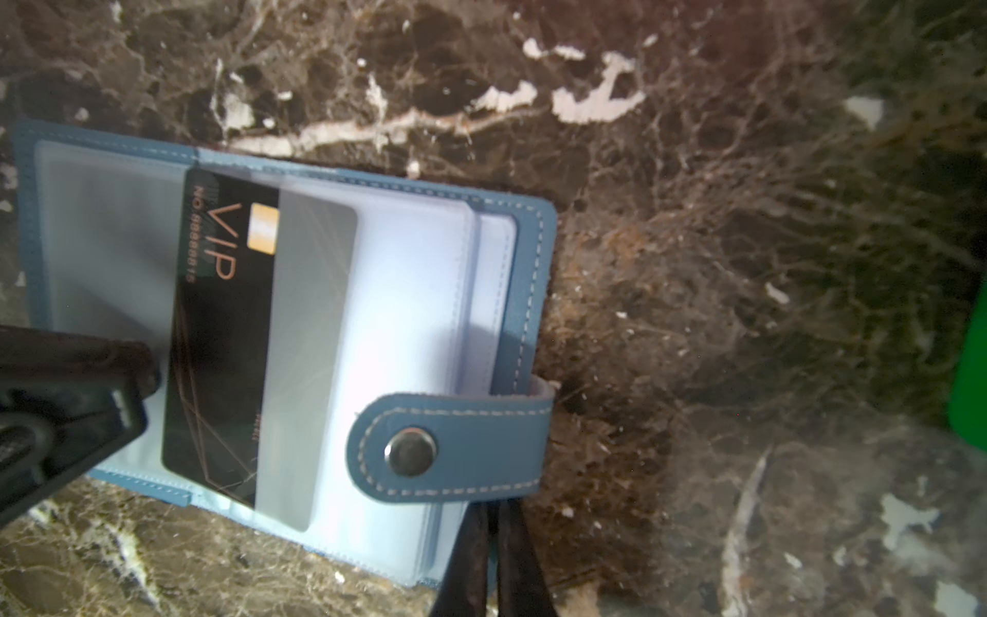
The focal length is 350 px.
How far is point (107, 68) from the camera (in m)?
0.10
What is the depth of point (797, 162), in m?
0.08
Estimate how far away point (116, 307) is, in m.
0.10
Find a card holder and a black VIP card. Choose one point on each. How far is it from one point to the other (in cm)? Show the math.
Card holder: at (371, 517), depth ≈ 9.2 cm
Black VIP card: at (221, 322), depth ≈ 9.6 cm
Gap across the image ≈ 6.5 cm
Depth gap = 9.6 − 9.2 = 0.4 cm
Total distance = √(gap across the image² + depth gap²) = √(6.5² + 0.4²) = 6.5 cm
